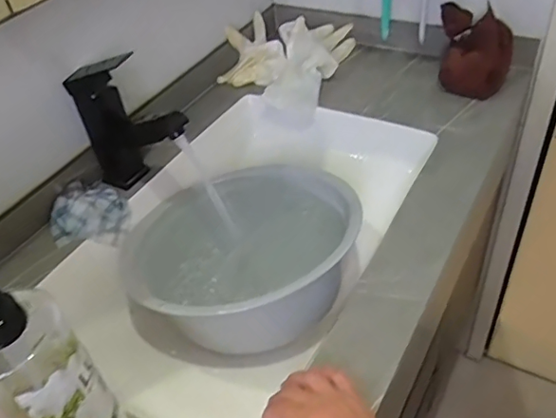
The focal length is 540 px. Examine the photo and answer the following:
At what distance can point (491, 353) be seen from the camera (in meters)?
1.378

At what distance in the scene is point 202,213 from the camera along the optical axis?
0.738m

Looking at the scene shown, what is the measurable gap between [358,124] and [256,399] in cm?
44.0

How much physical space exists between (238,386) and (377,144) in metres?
0.409

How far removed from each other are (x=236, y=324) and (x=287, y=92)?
1.301 ft

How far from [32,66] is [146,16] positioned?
0.451m

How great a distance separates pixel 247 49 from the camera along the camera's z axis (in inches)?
39.43

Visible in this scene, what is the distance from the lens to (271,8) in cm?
106.9

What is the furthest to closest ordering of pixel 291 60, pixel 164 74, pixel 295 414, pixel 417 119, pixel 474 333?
1. pixel 474 333
2. pixel 164 74
3. pixel 291 60
4. pixel 417 119
5. pixel 295 414

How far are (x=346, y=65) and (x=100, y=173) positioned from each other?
461 mm

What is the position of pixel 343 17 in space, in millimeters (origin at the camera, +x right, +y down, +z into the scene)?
(121, -349, 987)

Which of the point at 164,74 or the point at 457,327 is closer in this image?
the point at 164,74

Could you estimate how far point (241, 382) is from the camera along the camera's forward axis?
2.031 feet

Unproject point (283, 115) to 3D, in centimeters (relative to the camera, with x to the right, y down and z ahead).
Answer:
(0.8, -15.2, 87.7)

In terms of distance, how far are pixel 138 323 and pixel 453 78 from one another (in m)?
0.586

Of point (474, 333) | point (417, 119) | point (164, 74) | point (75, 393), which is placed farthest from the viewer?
point (474, 333)

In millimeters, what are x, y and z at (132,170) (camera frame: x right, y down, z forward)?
(-202, -53, 750)

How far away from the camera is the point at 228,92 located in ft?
3.141

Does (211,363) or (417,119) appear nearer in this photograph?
(211,363)

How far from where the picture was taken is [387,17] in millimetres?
905

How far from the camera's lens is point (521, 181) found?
3.704 feet

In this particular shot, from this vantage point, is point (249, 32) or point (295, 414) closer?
point (295, 414)

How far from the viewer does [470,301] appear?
1324mm
